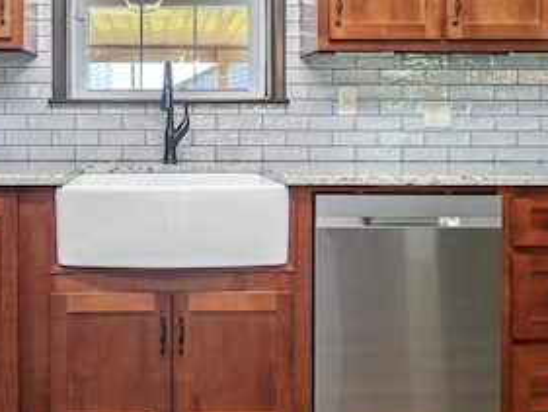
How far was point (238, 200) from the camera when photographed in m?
2.58

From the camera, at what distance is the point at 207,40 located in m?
3.29

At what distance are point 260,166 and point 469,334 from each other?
948mm

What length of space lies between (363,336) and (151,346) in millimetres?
672

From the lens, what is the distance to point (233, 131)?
3.24m

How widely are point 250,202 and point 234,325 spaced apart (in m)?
0.40

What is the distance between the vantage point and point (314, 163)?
3300mm

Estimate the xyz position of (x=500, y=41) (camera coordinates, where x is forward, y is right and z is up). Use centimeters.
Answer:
(303, 79, 58)

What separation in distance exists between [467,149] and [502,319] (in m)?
0.84

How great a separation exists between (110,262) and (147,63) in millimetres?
1020

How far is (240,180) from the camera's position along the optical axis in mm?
2935

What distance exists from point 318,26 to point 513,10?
0.69 m

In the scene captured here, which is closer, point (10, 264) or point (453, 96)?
point (10, 264)

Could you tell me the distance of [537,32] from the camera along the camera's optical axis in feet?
9.99

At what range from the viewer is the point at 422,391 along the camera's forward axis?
2.78 metres

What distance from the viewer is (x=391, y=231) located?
2.71m

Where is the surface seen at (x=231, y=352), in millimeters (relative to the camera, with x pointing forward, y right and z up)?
(2689, -141, -461)

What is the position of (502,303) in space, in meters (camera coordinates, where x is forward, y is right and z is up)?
(2.80, 0.71, -0.30)

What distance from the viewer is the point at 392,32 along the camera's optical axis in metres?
2.95

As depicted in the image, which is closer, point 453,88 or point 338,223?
point 338,223
